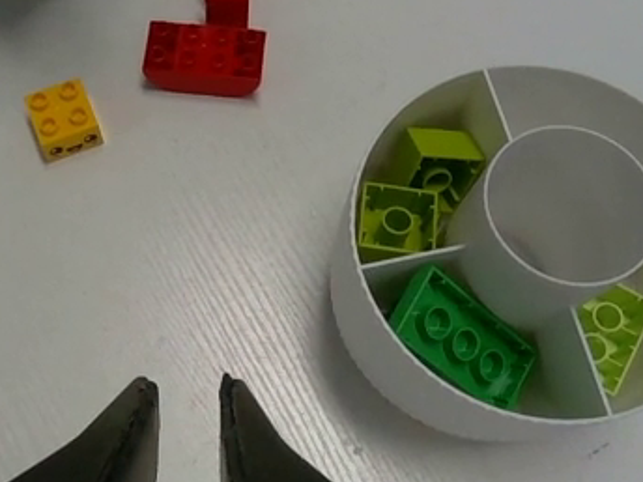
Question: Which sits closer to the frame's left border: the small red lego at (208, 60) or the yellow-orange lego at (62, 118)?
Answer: the yellow-orange lego

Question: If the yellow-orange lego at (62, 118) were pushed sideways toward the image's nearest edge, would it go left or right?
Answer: left

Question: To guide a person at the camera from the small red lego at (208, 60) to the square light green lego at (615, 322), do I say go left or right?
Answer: right

